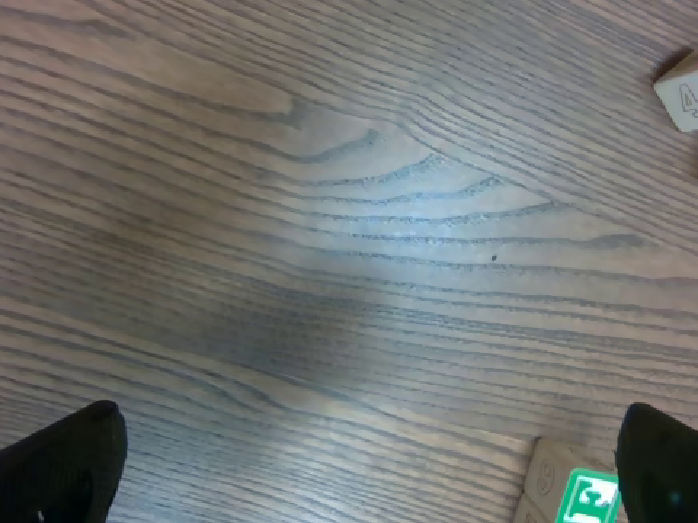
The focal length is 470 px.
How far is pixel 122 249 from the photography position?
0.20 metres

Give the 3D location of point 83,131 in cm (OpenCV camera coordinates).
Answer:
(-11.0, -5.4, 19.9)

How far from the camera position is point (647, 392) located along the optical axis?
24.4cm

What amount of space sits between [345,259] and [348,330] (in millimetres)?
33

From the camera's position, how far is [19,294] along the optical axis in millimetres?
202

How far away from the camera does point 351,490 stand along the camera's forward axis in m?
0.23

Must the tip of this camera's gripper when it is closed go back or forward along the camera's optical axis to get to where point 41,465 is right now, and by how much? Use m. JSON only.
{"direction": "back", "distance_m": 0.023}

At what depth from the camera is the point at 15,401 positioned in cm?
20.6

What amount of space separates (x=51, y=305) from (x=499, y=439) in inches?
8.55

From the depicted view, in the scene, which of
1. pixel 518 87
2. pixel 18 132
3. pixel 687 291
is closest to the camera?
pixel 18 132

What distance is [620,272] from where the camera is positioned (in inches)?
9.26

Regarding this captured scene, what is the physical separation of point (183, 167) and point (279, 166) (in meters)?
0.04

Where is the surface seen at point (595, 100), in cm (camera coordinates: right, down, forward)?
(12.0, -7.8, 22.5)

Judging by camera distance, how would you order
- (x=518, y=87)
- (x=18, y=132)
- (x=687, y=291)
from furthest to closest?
1. (x=687, y=291)
2. (x=518, y=87)
3. (x=18, y=132)

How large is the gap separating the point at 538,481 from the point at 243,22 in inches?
10.02

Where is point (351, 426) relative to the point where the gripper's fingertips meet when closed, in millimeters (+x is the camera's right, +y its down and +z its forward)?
(-1, 45, 130)

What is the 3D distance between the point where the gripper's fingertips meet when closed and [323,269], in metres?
0.13

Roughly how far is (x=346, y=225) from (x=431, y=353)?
7.4 centimetres

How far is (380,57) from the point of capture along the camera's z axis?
0.691 feet

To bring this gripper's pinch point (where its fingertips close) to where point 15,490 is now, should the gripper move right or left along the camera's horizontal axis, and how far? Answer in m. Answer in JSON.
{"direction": "left", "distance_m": 0.049}

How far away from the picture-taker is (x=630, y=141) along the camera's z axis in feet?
0.75

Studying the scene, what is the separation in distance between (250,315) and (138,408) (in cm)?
6.4

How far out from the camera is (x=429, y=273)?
223 mm

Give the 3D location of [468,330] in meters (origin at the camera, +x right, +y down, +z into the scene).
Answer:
(0.059, 0.034, 0.228)

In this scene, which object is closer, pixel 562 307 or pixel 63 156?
pixel 63 156

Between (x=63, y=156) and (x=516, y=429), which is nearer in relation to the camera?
(x=63, y=156)

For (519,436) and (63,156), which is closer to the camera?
(63,156)
